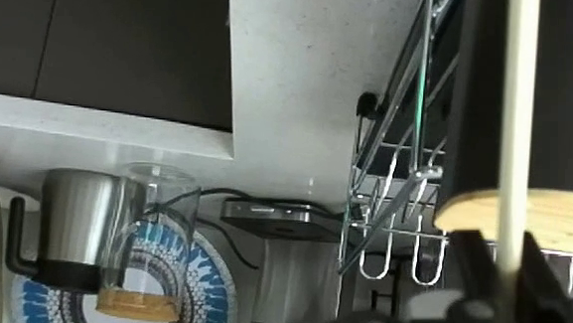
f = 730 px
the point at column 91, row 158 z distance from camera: 109.4 centimeters
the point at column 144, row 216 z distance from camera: 124.4 centimeters
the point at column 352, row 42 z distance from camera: 56.8 centimeters
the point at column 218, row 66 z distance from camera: 102.4 centimeters
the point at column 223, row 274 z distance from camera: 144.7 centimeters
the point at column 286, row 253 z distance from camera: 137.7 centimeters
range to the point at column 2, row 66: 101.8 centimeters
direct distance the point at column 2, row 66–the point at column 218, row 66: 28.4 centimeters
